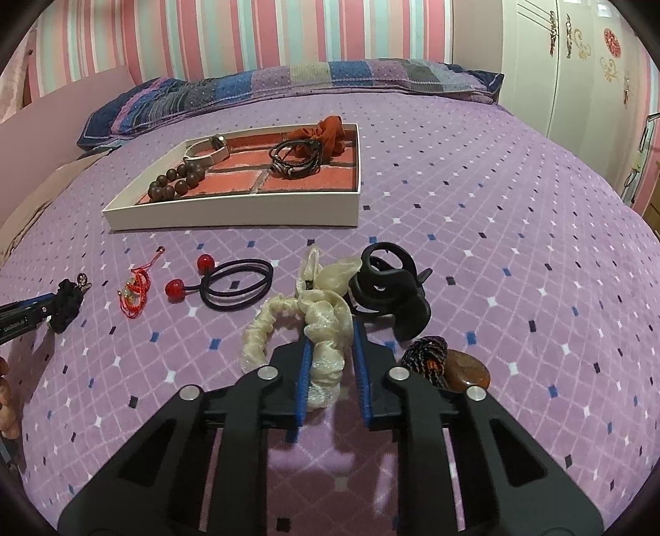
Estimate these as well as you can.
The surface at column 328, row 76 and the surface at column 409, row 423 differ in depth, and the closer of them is the surface at column 409, row 423.
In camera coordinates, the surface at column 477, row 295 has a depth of 16.2 cm.
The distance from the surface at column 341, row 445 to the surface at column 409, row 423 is 6.7 cm.
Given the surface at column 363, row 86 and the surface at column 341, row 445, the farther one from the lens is the surface at column 363, row 86.
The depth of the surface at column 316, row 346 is 10.5 cm.
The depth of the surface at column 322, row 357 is 10.0 cm.
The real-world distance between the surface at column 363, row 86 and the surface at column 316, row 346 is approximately 106.9 cm.
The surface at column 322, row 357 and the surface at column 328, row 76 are 108.4 cm apart.
